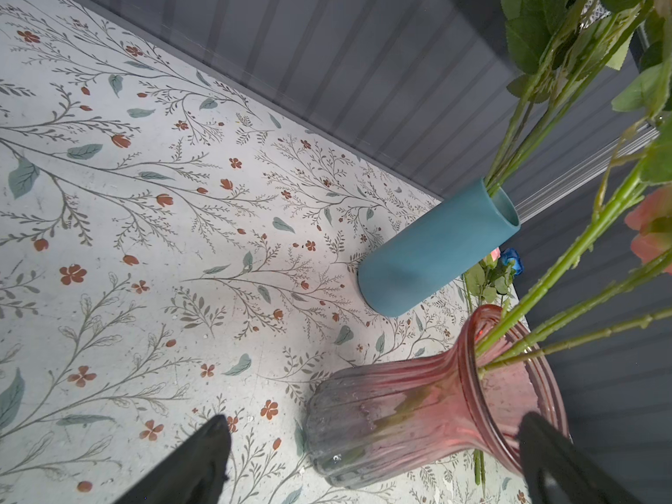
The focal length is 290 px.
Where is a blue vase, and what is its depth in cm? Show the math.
Position in the image: (436, 253)
Endpoints: (365, 299), (509, 198)
Apparent span = sqrt((509 - 365)^2 + (299 - 198)^2) = 176 px
Real span: about 22.3 cm
Depth = focal length * real span / apparent span = 290 * 22.3 / 176 = 36.7 cm
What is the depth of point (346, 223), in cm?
48.3
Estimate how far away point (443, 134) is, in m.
0.624
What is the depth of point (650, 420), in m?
0.572
